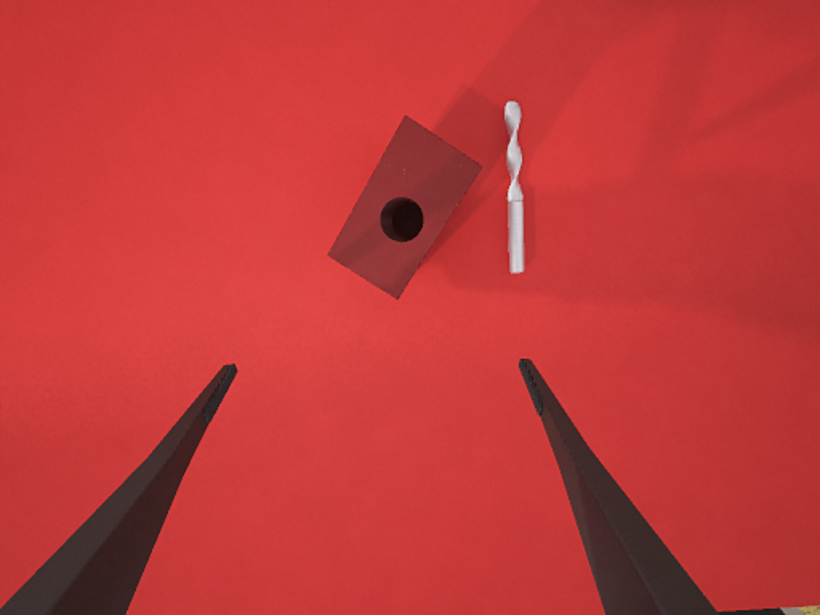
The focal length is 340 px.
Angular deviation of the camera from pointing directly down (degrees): 14
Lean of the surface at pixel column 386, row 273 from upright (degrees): 90
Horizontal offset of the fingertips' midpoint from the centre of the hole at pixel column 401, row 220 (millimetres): 55
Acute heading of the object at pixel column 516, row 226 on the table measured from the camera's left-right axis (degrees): 84
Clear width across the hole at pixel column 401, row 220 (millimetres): 18
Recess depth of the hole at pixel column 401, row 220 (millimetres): 36
